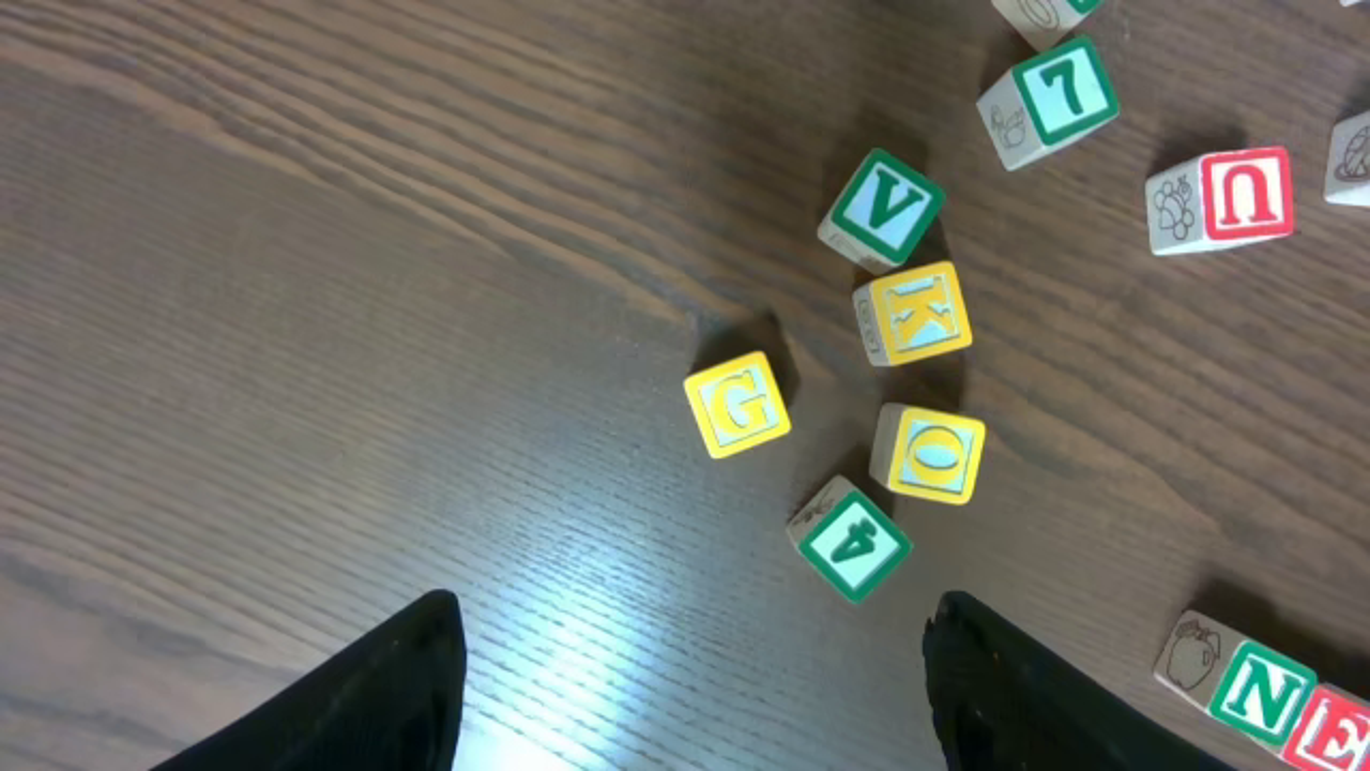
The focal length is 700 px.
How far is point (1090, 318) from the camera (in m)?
0.27
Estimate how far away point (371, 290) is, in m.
0.27
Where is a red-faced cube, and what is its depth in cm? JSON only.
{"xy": [1221, 202], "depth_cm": 23.5}
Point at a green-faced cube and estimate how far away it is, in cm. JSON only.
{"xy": [887, 206], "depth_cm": 23.7}
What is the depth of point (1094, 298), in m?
0.27
